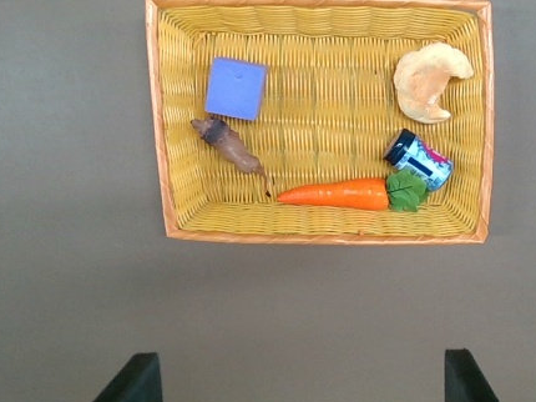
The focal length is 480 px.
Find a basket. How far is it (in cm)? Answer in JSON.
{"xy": [327, 122], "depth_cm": 62.4}
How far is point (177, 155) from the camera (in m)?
0.58
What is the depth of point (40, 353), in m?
0.67
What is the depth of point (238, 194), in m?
0.63
